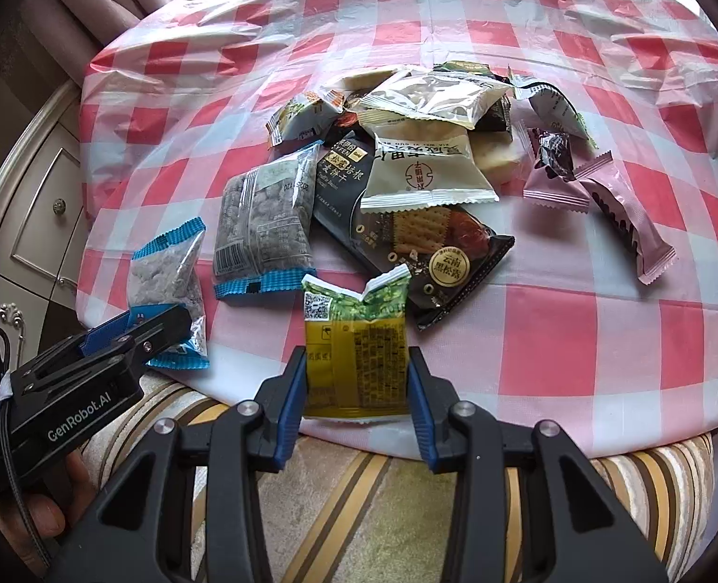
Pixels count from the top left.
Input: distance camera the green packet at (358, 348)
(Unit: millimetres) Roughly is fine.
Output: 109
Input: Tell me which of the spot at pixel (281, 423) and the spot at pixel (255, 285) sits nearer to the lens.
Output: spot at pixel (281, 423)
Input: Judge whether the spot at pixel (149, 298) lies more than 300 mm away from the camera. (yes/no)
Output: no
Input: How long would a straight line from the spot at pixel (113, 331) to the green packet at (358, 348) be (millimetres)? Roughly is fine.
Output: 165
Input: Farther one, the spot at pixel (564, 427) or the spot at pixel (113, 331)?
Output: spot at pixel (113, 331)
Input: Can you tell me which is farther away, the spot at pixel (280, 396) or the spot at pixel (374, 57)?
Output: spot at pixel (374, 57)
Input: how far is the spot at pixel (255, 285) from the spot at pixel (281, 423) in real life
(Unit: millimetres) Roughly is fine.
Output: 98
